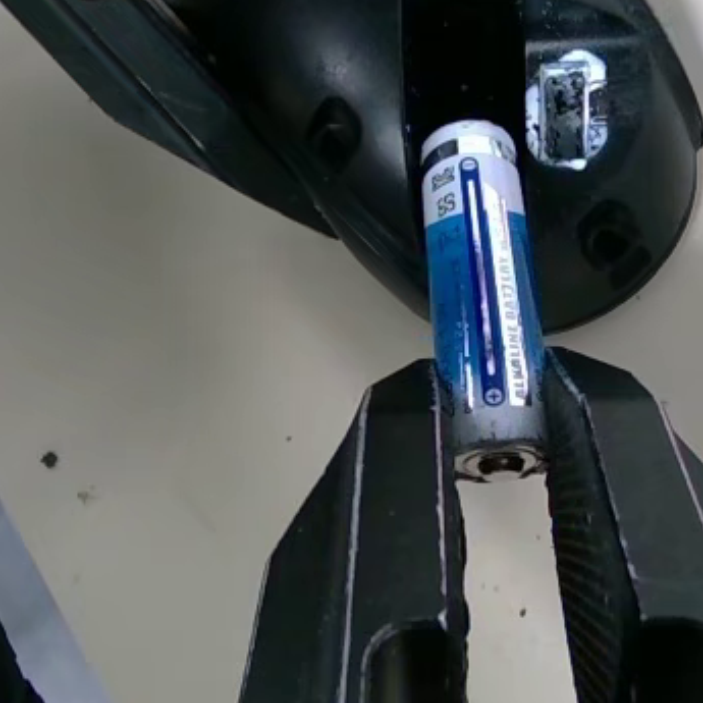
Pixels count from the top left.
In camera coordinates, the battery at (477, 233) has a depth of 103 millimeters.
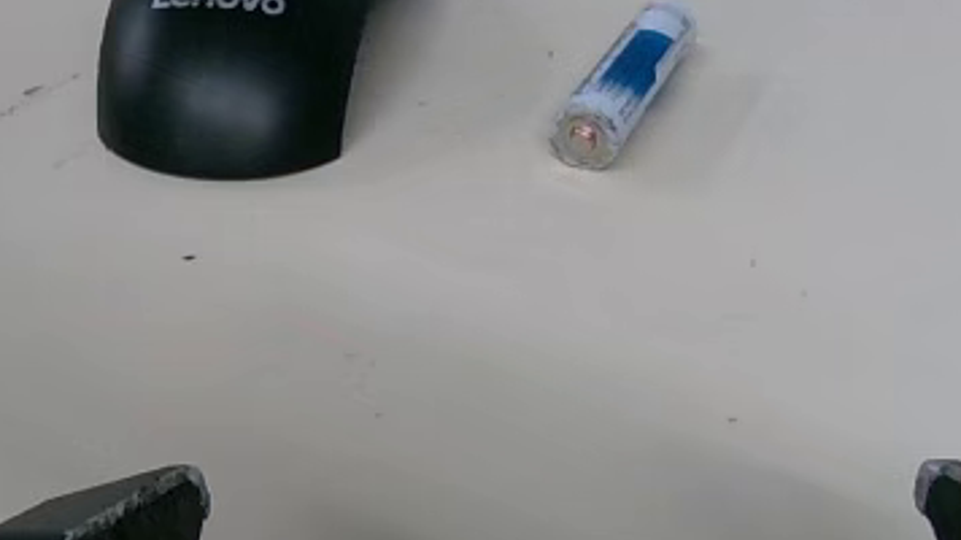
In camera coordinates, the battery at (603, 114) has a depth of 190 millimeters.
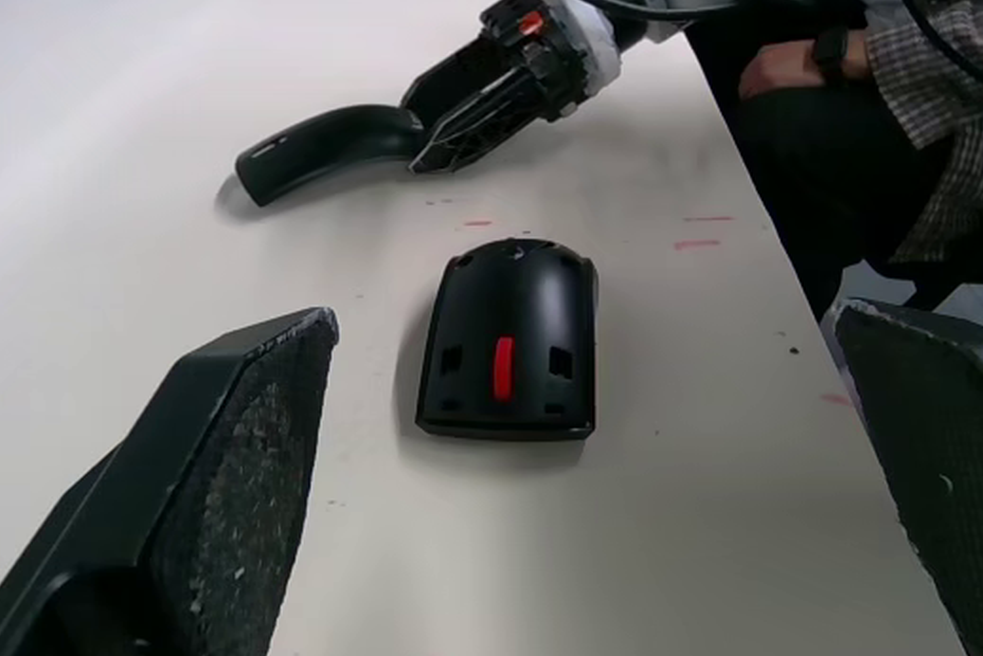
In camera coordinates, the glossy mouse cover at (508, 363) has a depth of 237 millimeters.
